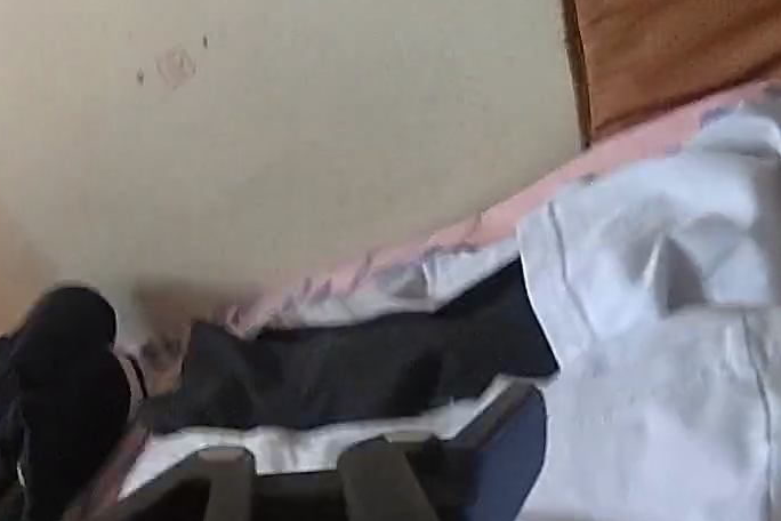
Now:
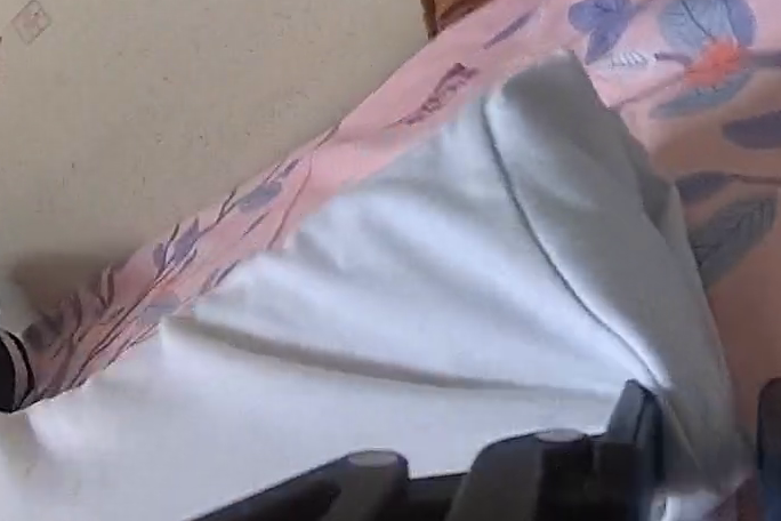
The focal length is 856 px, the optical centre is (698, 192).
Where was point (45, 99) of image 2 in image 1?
[186, 140]
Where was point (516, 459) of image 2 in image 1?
on the gripper
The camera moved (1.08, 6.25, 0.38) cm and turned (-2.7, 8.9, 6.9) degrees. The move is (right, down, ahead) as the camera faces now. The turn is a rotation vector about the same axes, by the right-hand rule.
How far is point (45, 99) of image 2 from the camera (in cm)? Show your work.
Same point in image 1: (186, 140)
Lens distortion: too large to triangulate
Depth by eye ≈ 55.1 cm
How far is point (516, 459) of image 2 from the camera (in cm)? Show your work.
Same point in image 1: it moves with the camera, so can't triangulate
Depth by eye ≈ 8.7 cm
